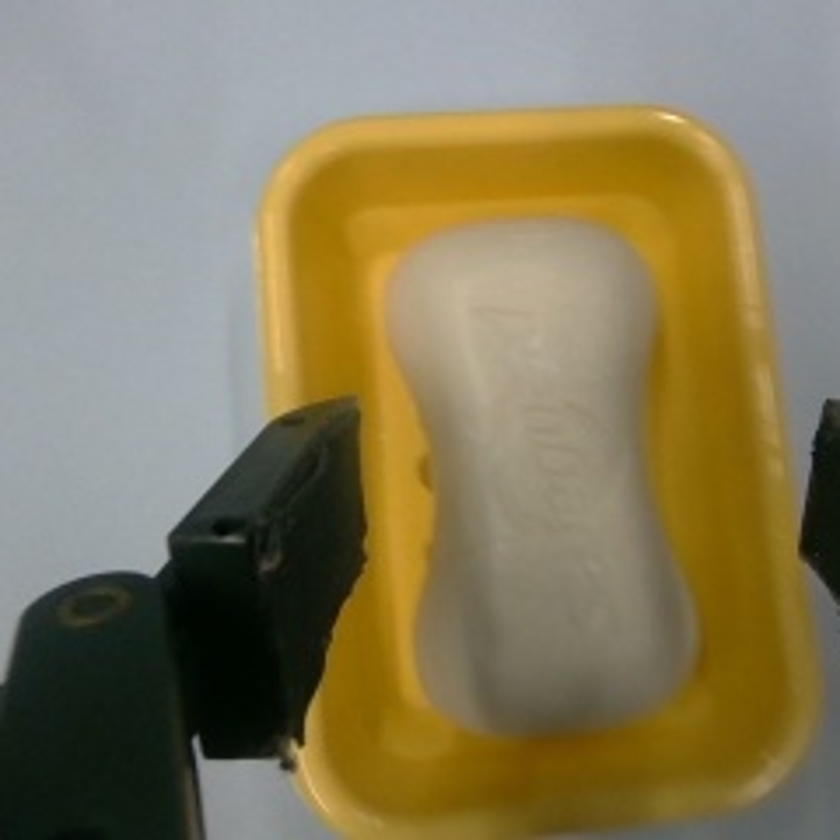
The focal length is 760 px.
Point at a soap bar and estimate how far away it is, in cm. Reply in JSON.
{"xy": [551, 474], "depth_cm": 12.6}
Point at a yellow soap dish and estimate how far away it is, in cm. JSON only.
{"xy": [309, 225], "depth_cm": 14.2}
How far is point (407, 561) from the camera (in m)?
0.15
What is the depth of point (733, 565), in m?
0.14
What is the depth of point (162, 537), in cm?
16.1
